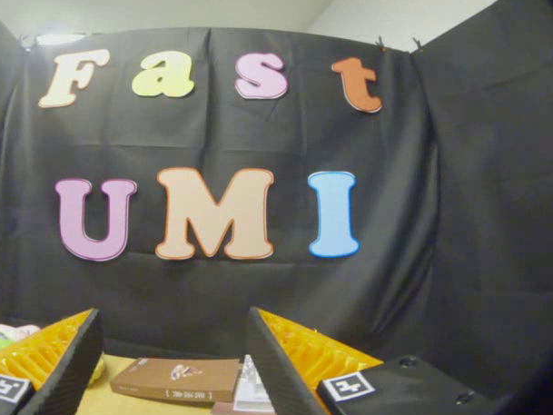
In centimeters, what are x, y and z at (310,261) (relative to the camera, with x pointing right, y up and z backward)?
(11.6, -19.7, -96.2)

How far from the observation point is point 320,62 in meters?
1.13

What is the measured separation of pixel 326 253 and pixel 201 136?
62.2 cm

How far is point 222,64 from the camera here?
1.07 meters

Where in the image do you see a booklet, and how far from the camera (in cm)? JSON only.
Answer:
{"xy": [250, 396], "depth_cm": 45.9}

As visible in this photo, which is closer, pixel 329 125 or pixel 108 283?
pixel 108 283

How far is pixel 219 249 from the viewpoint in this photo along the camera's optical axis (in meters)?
0.93

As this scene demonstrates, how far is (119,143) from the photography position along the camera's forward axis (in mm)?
941

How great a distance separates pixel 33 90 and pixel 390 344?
1915 mm

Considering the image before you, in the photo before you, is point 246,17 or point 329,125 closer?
point 329,125

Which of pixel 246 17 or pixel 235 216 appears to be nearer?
pixel 235 216

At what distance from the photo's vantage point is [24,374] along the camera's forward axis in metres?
0.06

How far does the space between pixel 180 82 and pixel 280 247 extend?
2.596 feet

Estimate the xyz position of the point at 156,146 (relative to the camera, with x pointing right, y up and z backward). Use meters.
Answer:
(-0.409, 0.246, -0.956)

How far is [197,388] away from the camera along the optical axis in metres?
0.48

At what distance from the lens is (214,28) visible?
3.619 ft

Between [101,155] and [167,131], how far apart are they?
26.9 cm

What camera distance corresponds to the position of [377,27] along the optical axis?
1.18 m
